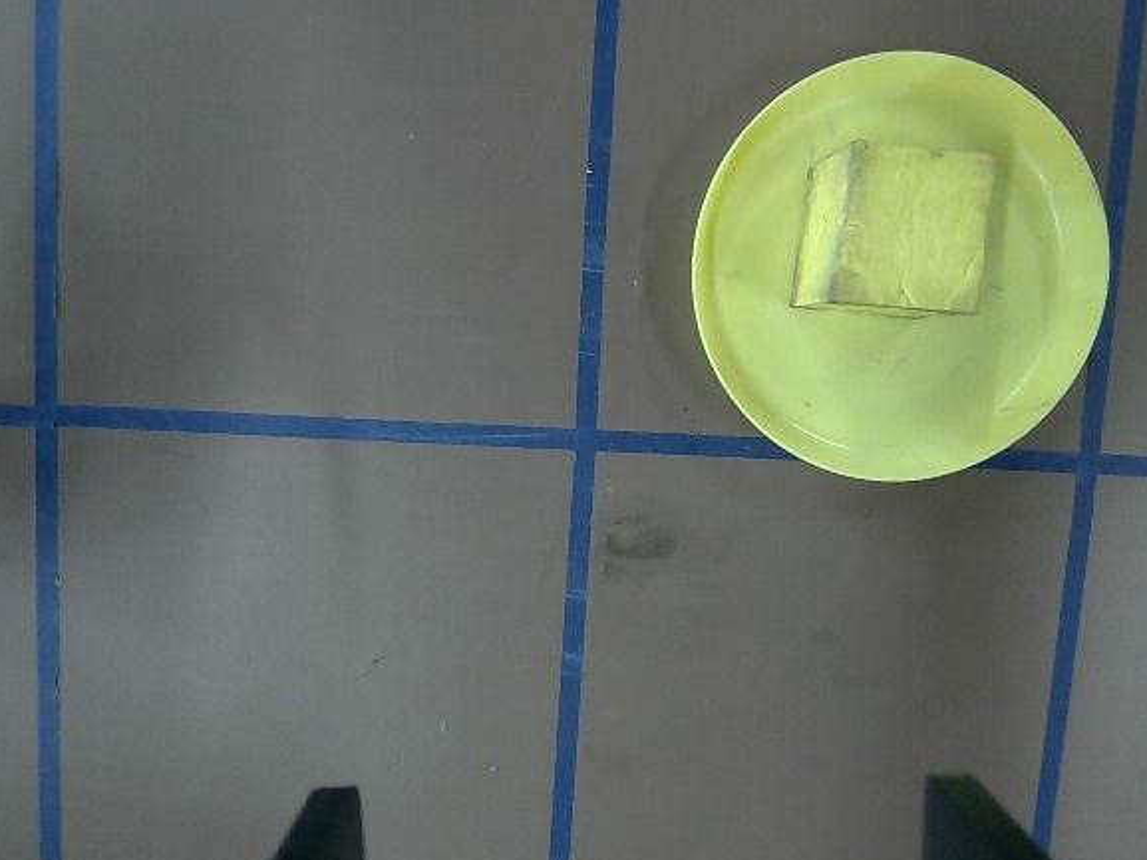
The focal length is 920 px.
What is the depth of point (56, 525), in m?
0.419
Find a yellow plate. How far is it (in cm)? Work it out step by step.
Position in the image: (869, 396)
Endpoints: (900, 52), (900, 479)
Span in pixels = 479 - 52 = 427 px
Real span ~ 18.5 cm
Depth = focal length * real span / span in pixels = 920 * 18.5 / 427 = 39.9 cm
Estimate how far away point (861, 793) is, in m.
0.449
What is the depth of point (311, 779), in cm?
43.9
